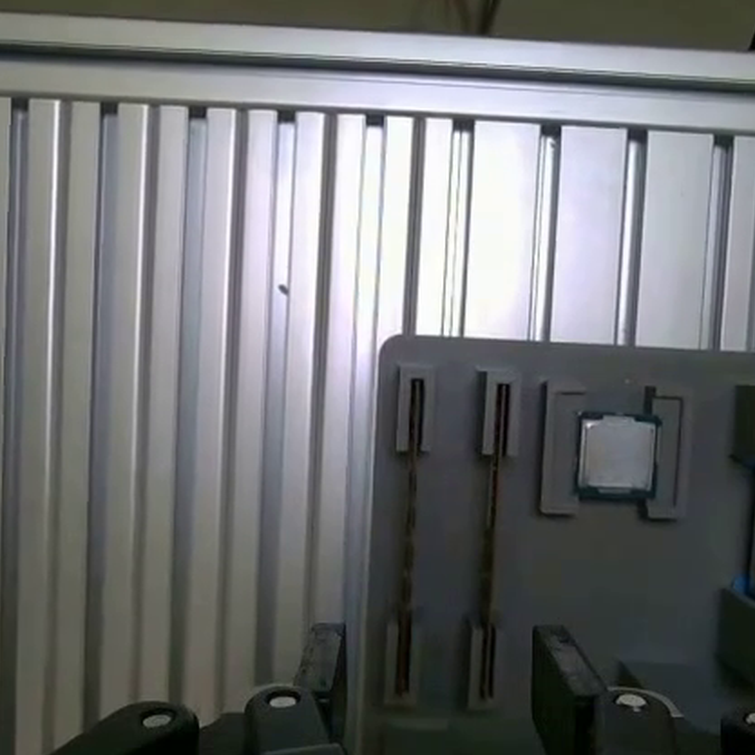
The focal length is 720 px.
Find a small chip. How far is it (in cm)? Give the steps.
Location: (618, 442)
Edges: (614, 497), (619, 414)
Apparent size = sqrt((619 - 614)^2 + (497 - 414)^2) = 83 px
Actual size: about 3.6 cm
Depth = focal length * actual size / apparent size = 720 * 3.6 / 83 = 31.2 cm
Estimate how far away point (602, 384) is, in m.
0.315
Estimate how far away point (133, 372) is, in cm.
32.3
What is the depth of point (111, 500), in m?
0.327
